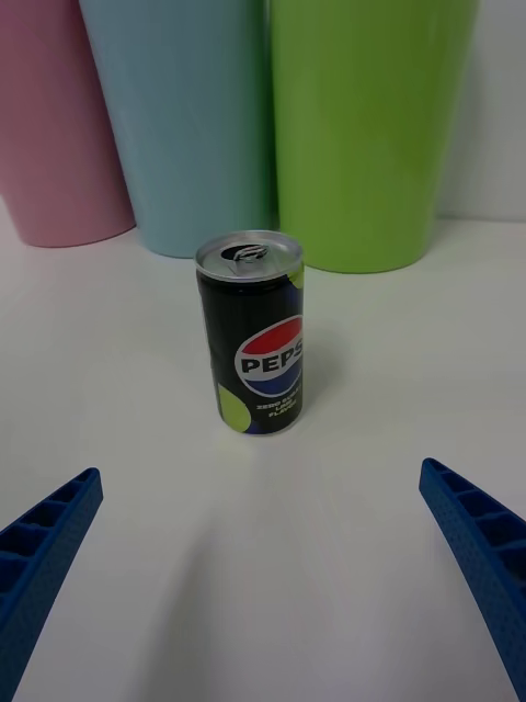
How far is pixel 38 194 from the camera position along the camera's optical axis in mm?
438

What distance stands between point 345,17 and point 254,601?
1.140 feet

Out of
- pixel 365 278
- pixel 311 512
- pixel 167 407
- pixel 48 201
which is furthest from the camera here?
pixel 48 201

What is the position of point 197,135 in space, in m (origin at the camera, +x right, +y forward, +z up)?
(-0.052, 0.366, 0.187)

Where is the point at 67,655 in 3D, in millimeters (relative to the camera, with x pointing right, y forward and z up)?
(-75, 168, -119)

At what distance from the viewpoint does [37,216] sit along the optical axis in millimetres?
454

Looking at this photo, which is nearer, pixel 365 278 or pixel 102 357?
pixel 102 357

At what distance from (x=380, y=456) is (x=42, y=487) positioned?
7.25 inches

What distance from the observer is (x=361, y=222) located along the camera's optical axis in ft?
1.21

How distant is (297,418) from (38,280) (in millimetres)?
308

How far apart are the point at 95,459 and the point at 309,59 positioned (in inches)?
12.17

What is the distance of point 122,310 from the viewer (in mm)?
367

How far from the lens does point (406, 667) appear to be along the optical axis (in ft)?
0.52

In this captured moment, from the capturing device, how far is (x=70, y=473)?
0.778 ft

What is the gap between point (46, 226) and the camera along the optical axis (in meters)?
0.46

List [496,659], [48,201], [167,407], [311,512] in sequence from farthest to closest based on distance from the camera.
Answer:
[48,201] > [167,407] > [311,512] > [496,659]

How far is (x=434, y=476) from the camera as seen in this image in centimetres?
13.3

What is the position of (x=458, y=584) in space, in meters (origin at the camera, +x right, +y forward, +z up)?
(0.085, 0.181, -0.098)

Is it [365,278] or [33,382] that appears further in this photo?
[365,278]

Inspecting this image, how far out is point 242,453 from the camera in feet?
0.79

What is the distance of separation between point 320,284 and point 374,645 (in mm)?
283

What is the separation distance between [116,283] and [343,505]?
0.30 meters
